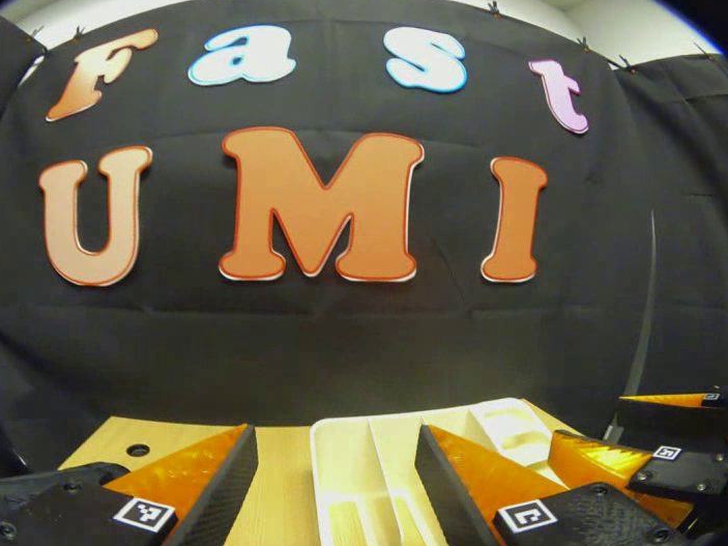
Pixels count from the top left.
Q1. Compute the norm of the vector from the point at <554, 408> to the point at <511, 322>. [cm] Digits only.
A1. 39.1

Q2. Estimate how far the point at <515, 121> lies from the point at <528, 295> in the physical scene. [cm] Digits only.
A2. 47.4

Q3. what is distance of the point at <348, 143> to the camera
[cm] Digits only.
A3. 60.7

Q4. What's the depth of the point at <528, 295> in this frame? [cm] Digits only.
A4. 73.1

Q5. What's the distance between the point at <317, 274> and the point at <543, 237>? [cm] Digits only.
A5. 53.2

